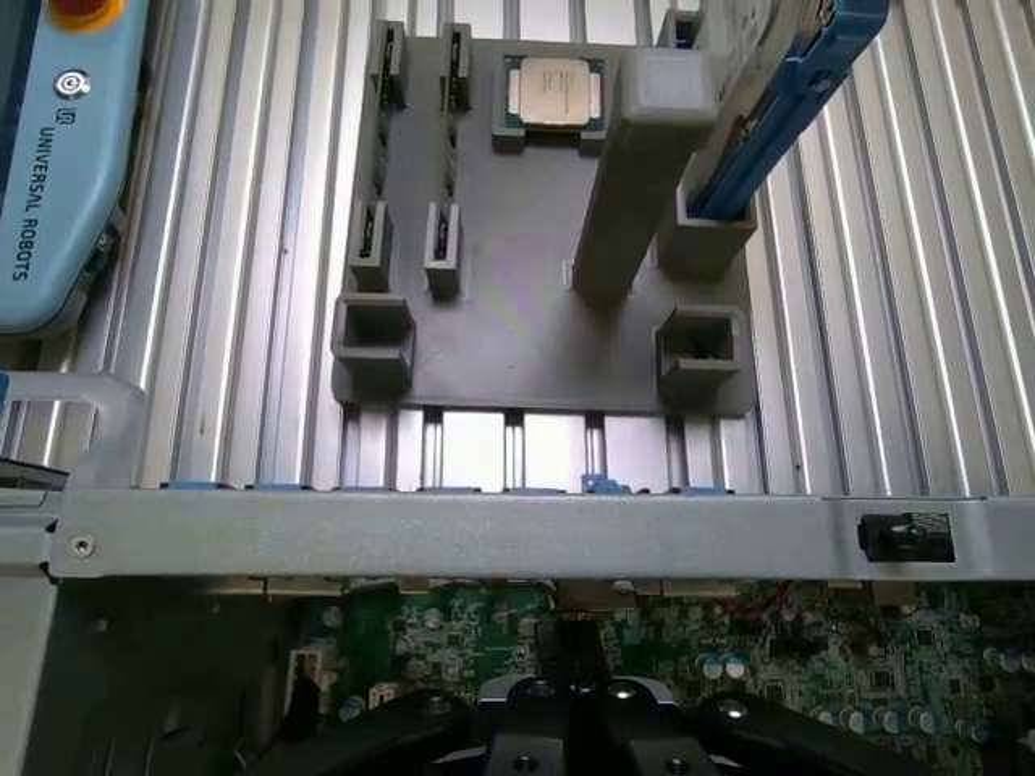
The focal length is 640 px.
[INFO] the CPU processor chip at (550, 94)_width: 0.051 m
